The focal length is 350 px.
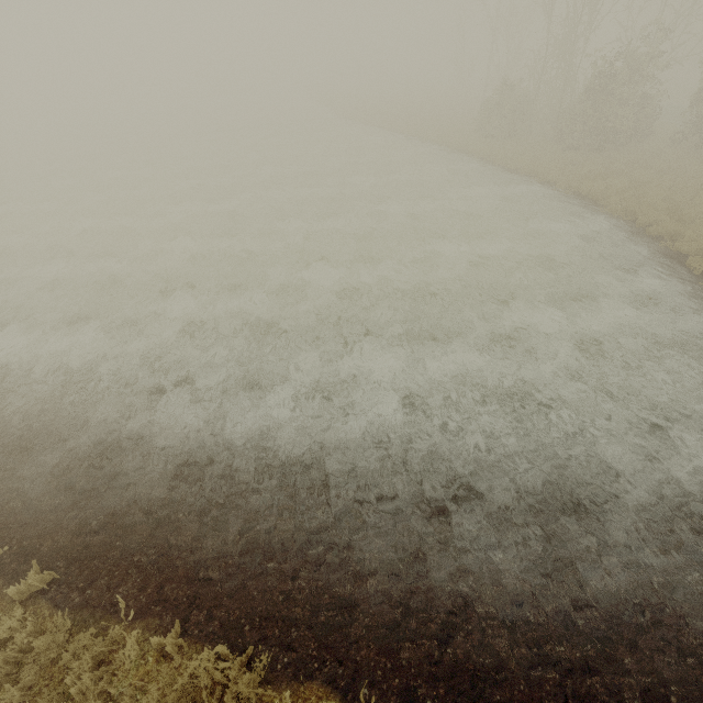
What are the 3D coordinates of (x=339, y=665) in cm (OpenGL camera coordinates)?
(-16, -426, -477)

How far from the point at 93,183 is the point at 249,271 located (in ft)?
64.7

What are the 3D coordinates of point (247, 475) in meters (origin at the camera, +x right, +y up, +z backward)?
(-2.08, -2.47, -7.03)

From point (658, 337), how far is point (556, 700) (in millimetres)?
9098

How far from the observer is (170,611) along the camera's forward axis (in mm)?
5324

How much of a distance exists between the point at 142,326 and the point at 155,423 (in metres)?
4.48

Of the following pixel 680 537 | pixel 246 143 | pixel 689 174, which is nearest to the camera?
pixel 680 537

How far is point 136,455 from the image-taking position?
7.50 meters

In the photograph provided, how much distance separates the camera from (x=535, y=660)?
4719mm

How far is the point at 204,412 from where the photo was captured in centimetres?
834

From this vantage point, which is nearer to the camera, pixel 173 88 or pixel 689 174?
pixel 689 174

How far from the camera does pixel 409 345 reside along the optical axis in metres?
9.98

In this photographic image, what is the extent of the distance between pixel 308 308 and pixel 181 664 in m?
9.01

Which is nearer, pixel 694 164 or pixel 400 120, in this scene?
pixel 694 164

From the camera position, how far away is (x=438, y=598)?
17.4 feet

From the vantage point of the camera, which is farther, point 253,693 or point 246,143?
point 246,143

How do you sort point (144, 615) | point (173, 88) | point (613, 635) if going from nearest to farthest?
point (613, 635), point (144, 615), point (173, 88)

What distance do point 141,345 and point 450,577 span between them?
998cm

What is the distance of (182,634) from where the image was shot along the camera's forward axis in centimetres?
510

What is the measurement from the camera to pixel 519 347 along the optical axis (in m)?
9.68
